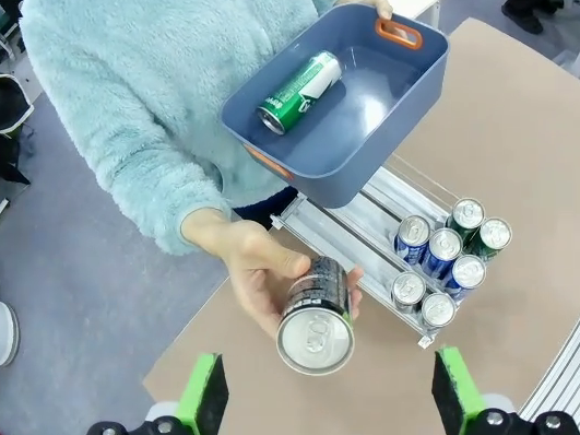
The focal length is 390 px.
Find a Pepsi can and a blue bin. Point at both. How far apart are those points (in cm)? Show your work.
Pepsi can: at (444, 249), depth: about 58.2 cm
Blue bin: at (327, 156), depth: about 53.3 cm
Gap in the image plane: about 22.0 cm
Depth gap = 58.2 - 53.3 = 4.9 cm
Total distance = sqrt(gap in the image plane^2 + depth gap^2) = sqrt(22.0^2 + 4.9^2) = 22.5 cm
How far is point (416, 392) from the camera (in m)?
0.65
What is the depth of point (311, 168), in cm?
53.0
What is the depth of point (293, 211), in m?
0.78
